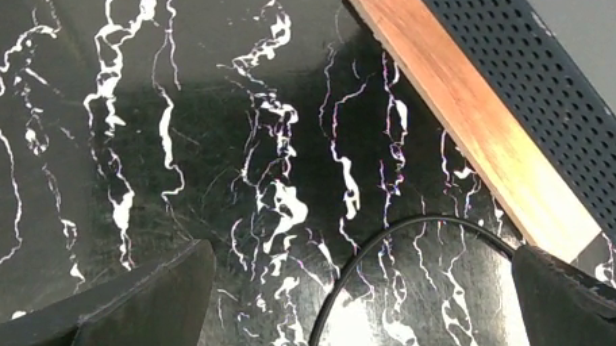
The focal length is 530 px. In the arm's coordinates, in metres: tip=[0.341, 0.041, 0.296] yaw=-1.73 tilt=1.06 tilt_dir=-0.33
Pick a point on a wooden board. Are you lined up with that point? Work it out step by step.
Wooden board: pixel (507, 158)
Where the gripper would land, going straight down: (260, 271)
Gap right in the image ≈ 0.215 m
Gap up in the image ≈ 0.104 m
Image right, in the arm's axes = (cos(yaw), sin(yaw)) = (cos(-1.73), sin(-1.73)) = (-0.159, -0.987)
Image up, in the arm's axes = (-sin(yaw), cos(yaw)) = (0.987, -0.159)
Move = gap right × image right + gap up × image up = 0.215 × (-0.159, -0.987) + 0.104 × (0.987, -0.159) = (0.068, -0.229) m
New position = tip + move = (0.341, 0.041) + (0.068, -0.229) = (0.409, -0.188) m
Length of the move = √(0.068² + (-0.229)²) = 0.239 m
Lined up (within 0.02 m)? 0.239 ≥ 0.02, so no
